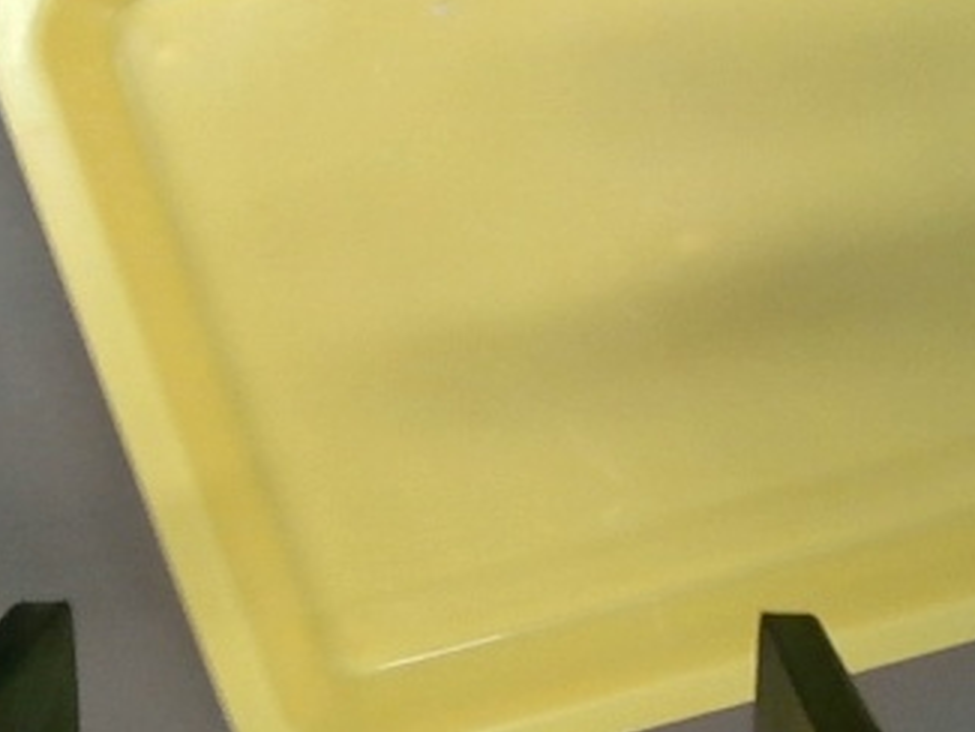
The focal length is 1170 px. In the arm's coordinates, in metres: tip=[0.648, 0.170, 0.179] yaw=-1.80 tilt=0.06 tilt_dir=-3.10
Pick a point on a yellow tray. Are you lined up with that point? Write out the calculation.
Yellow tray: pixel (637, 199)
Going straight down, the gripper lands at: (450, 308)
Error right in the picture: about 0.055 m
Error up in the picture: about 0.031 m
Picture right, in the arm's axes = (cos(yaw), sin(yaw)) = (cos(-1.80), sin(-1.80)) = (-0.227, -0.974)
Picture up, in the arm's axes = (-sin(yaw), cos(yaw)) = (0.974, -0.227)
Move = error right * picture right + error up * picture up = 0.055 * (-0.227, -0.974) + 0.031 * (0.974, -0.227) = (0.018, -0.061) m
Target = tip + move = (0.648, 0.170) + (0.018, -0.061) = (0.666, 0.109) m
Length of the move = sqrt(0.018^2 + (-0.061)^2) = 0.064 m
Lined up (within 0.02 m)? 0.064 >= 0.02, so no
